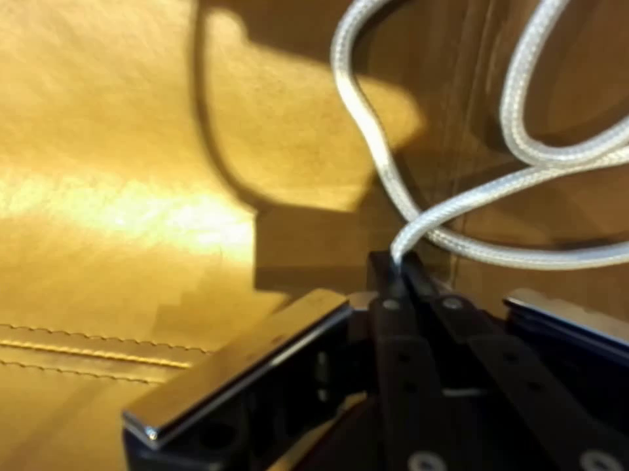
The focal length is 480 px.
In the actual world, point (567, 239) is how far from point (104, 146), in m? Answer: around 0.157 m
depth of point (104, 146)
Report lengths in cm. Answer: around 16.5 cm
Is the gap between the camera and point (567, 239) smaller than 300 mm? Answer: yes
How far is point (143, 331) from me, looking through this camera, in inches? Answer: around 7.0 in
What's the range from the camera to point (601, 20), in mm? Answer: around 131 mm
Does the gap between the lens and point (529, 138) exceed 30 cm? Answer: no
